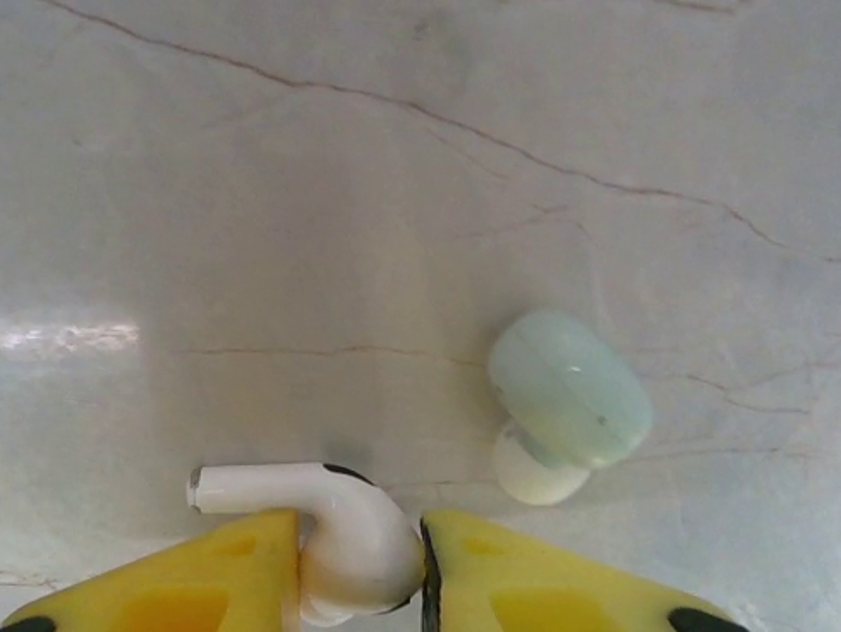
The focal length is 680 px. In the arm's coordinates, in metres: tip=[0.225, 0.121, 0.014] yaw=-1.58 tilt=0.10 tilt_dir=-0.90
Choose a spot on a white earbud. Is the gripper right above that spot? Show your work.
White earbud: at (352, 533)
Where the gripper would land: (358, 545)
Offset right in the image ≈ -0.001 m
Offset up in the image ≈ 0.004 m
Image right, in the arm's axes = (cos(yaw), sin(yaw)) = (cos(-1.58), sin(-1.58)) = (-0.009, -1.000)
Image up, in the arm's axes = (-sin(yaw), cos(yaw)) = (1.000, -0.009)
Move = offset right * image right + offset up * image up = -0.001 * (-0.009, -1.000) + 0.004 * (1.000, -0.009) = (0.004, 0.001) m
Goal = tip + move = (0.225, 0.121) + (0.004, 0.001) = (0.229, 0.122) m
Length of the move = sqrt(0.004^2 + 0.001^2) = 0.004 m
Lined up (within 0.02 m)? 0.004 < 0.02, so yes
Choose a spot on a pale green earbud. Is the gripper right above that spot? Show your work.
Pale green earbud: at (570, 392)
Where the gripper would land: (358, 545)
Offset right in the image ≈ 0.026 m
Offset up in the image ≈ 0.025 m
Image right, in the arm's axes = (cos(yaw), sin(yaw)) = (cos(-1.58), sin(-1.58)) = (-0.009, -1.000)
Image up, in the arm's axes = (-sin(yaw), cos(yaw)) = (1.000, -0.009)
Move = offset right * image right + offset up * image up = 0.026 * (-0.009, -1.000) + 0.025 * (1.000, -0.009) = (0.025, -0.026) m
Goal = tip + move = (0.225, 0.121) + (0.025, -0.026) = (0.250, 0.095) m
Length of the move = sqrt(0.025^2 + (-0.026)^2) = 0.036 m
Lined up (within 0.02 m)? 0.036 >= 0.02, so no
